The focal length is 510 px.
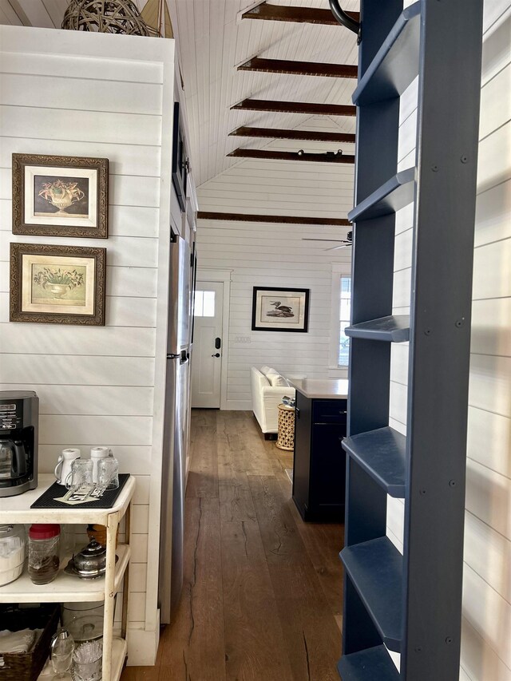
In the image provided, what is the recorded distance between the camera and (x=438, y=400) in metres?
1.03

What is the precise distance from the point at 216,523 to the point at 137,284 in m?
2.10

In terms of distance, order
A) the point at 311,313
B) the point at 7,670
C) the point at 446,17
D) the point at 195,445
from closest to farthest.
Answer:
the point at 446,17 → the point at 7,670 → the point at 195,445 → the point at 311,313

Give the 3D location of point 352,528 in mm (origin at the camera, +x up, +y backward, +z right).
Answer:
(-547, -1471, 282)

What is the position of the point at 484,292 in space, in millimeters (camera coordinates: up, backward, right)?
(107, -1136, 513)

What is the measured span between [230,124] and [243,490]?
424cm

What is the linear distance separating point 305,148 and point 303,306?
8.05ft

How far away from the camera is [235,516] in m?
3.68

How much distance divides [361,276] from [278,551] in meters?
2.29

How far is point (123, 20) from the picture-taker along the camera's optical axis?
2053mm

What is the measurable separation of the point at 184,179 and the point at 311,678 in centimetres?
263

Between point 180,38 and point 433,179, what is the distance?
125 inches

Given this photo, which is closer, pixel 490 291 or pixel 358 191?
pixel 490 291

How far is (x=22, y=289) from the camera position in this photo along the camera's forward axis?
6.64 ft

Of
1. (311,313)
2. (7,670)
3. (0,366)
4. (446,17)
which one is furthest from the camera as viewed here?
(311,313)

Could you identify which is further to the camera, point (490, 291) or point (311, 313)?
point (311, 313)

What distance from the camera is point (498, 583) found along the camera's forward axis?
1.05m

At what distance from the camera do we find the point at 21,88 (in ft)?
6.59

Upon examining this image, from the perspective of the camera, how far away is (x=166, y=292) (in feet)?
6.92

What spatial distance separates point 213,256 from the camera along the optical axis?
783 cm

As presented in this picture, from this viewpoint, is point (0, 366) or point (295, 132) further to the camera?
point (295, 132)

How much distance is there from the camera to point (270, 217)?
7828 millimetres

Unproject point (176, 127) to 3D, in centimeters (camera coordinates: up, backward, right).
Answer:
(94, -224, -35)
